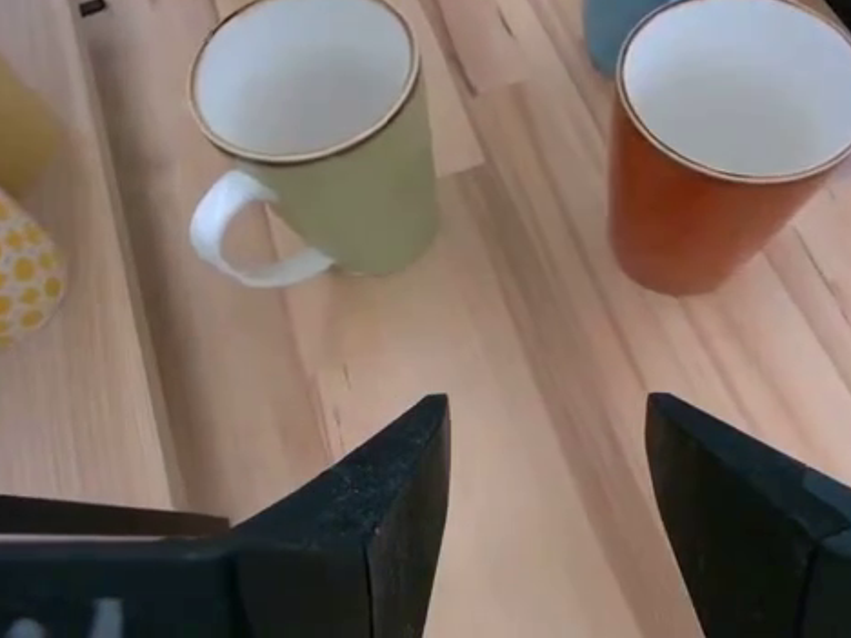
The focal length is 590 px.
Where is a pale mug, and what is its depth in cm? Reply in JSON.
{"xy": [308, 82], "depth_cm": 26.1}
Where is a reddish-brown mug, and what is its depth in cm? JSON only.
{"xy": [755, 117], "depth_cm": 21.7}
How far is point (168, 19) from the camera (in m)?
0.422
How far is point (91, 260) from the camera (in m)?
0.296
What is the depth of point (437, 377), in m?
0.308
